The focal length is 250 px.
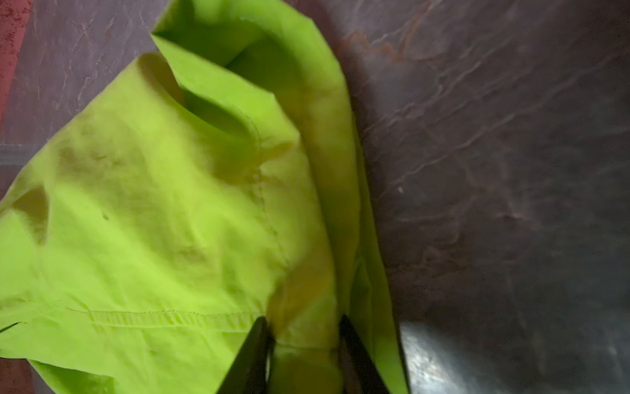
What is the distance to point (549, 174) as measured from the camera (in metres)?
0.078

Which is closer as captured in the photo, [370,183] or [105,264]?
[370,183]

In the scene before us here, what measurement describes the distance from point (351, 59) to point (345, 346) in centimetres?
9.6

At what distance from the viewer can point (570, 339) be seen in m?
0.080

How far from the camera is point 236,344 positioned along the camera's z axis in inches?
4.50

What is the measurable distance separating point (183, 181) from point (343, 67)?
3.20 inches

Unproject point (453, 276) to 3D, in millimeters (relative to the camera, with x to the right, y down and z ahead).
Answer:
(48, 26, 93)

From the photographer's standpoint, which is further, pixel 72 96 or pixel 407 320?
pixel 72 96

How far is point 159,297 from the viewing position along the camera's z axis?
12.6cm

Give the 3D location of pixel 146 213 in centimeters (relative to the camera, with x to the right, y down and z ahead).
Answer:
(-8.1, 0.7, 11.7)

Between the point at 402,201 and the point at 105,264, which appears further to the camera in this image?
the point at 105,264

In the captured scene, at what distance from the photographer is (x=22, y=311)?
178mm

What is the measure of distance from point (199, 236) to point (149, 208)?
30 millimetres

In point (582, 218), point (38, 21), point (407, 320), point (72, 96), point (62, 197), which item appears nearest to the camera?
point (582, 218)

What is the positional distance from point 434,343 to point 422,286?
0.020 meters

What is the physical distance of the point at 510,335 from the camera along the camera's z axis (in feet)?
0.286

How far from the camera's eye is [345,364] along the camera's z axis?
0.248 ft

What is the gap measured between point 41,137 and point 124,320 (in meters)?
0.336

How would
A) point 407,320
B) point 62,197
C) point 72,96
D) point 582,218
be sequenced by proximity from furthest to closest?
point 72,96
point 62,197
point 407,320
point 582,218

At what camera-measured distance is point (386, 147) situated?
0.099 meters

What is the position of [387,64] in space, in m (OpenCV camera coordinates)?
(0.027, -0.046, 0.095)

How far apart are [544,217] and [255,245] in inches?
3.71

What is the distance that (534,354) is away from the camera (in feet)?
0.279
